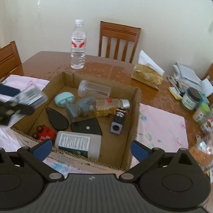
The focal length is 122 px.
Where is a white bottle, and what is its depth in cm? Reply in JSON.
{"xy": [77, 143], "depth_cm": 21.0}
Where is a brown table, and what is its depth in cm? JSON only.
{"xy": [43, 60], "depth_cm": 56.8}
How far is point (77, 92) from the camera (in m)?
0.394
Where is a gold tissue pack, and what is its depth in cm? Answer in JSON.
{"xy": [146, 77], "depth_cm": 44.6}
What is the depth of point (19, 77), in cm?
45.4
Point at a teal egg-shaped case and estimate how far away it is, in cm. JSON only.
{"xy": [64, 99], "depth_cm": 33.5}
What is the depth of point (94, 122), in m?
0.298
